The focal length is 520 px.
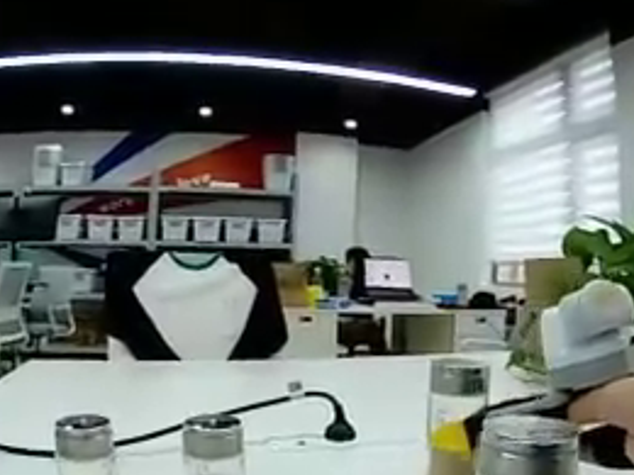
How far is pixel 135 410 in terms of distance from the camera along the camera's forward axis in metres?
0.67

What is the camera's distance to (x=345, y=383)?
0.92m

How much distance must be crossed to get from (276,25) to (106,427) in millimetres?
3903

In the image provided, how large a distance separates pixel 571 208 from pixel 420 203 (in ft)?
8.15

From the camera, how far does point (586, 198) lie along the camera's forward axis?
310.5 centimetres

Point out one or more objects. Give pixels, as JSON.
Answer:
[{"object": "black cable", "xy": [152, 437]}]

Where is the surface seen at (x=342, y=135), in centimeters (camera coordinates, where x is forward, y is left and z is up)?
(565.5, -27.3, 114.8)

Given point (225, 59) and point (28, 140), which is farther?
point (28, 140)

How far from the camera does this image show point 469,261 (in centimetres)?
455.7

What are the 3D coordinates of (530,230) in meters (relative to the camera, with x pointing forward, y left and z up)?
(3.703, -1.628, 0.087)

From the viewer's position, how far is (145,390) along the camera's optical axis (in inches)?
31.55

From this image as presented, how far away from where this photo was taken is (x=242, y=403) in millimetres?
751

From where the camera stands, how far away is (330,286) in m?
3.36

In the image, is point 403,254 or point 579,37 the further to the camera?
point 403,254

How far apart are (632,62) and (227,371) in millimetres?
3025

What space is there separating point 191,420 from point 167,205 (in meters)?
5.07

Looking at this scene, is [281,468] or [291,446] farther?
[291,446]

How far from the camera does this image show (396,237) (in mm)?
5788
